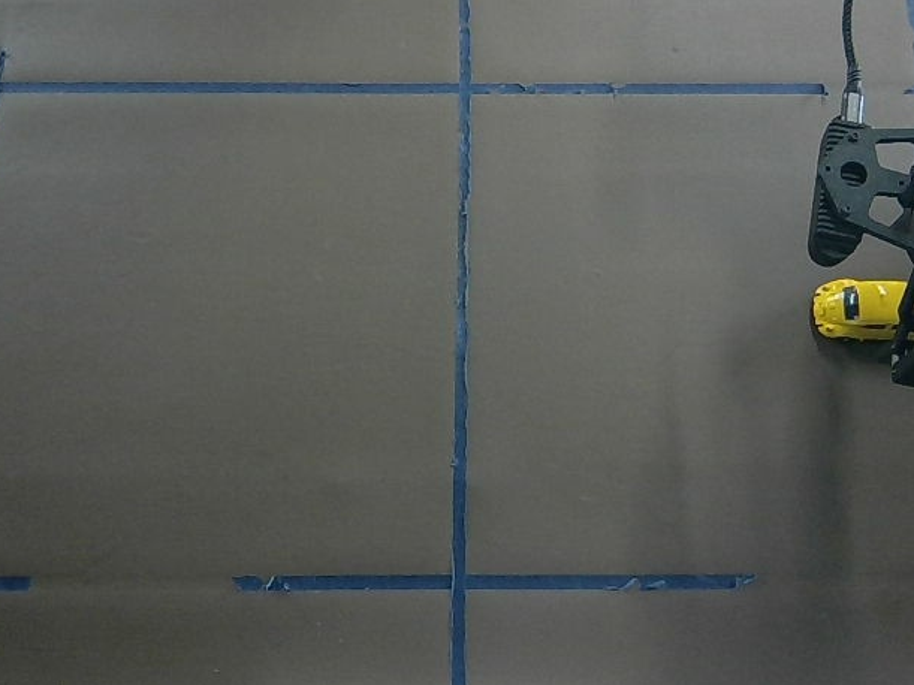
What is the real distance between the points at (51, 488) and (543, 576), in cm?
37.1
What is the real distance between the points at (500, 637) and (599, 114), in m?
0.423
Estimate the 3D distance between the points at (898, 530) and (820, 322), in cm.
16.1
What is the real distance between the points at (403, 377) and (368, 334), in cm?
4.4
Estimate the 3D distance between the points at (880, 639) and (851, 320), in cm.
22.8
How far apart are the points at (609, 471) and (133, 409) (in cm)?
36.4
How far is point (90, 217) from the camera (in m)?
0.856
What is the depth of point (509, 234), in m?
0.855
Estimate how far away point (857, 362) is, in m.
0.820
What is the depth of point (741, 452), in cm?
79.2
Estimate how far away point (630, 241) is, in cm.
85.4
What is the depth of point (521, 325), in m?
0.825
